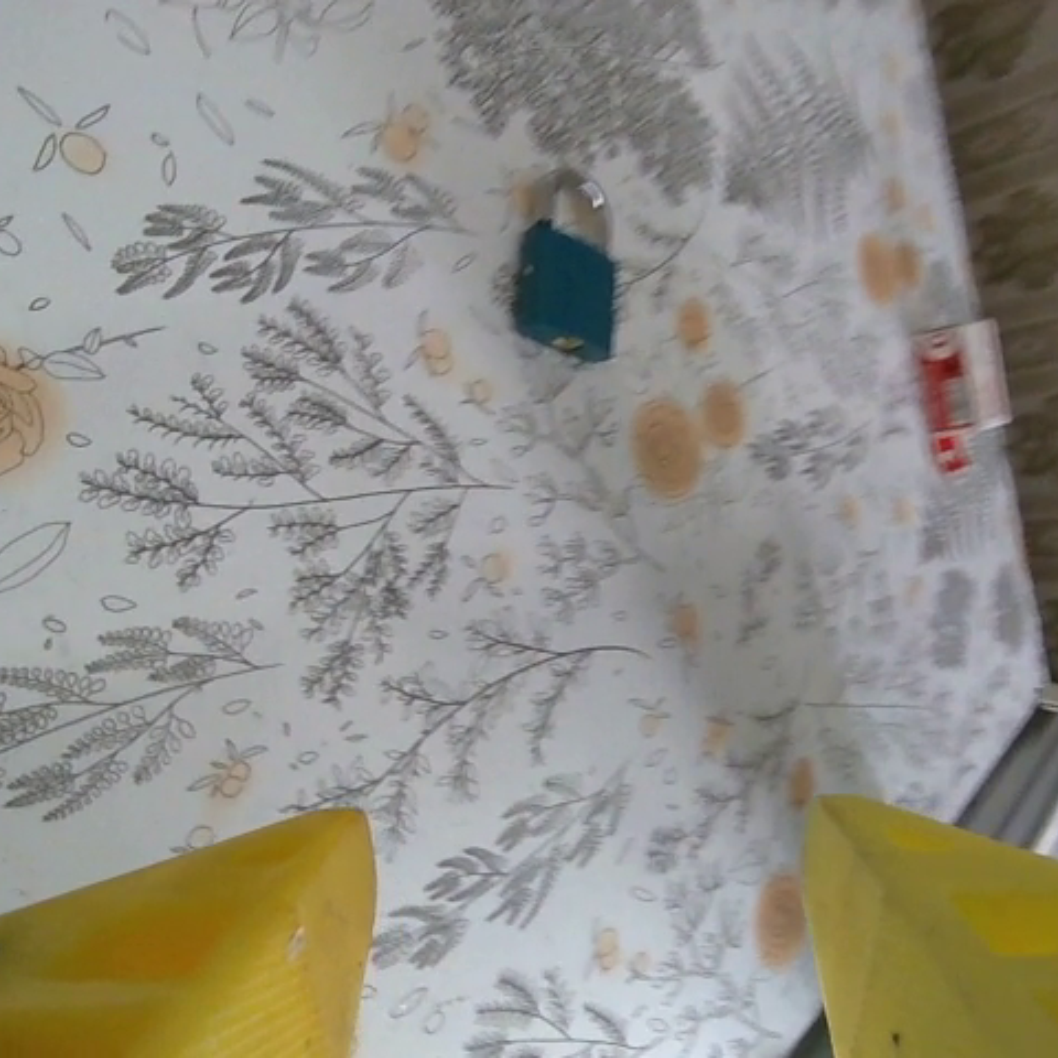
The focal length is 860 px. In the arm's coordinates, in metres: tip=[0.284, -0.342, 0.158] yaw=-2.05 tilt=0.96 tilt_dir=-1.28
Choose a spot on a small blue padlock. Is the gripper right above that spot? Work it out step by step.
Small blue padlock: at (567, 276)
Spot straight below the gripper: (146, 758)
Error right in the image: about 0.115 m
Error up in the image: about 0.145 m
Image right, in the arm's axes = (cos(yaw), sin(yaw)) = (cos(-2.05), sin(-2.05)) = (-0.461, -0.887)
Image up, in the arm's axes = (-sin(yaw), cos(yaw)) = (0.887, -0.461)
Move = error right * image right + error up * image up = 0.115 * (-0.461, -0.887) + 0.145 * (0.887, -0.461) = (0.076, -0.169) m
New position = tip + move = (0.284, -0.342) + (0.076, -0.169) = (0.360, -0.511) m
Length of the move = sqrt(0.076^2 + (-0.169)^2) = 0.185 m
Lined up (within 0.02 m)? 0.185 >= 0.02, so no
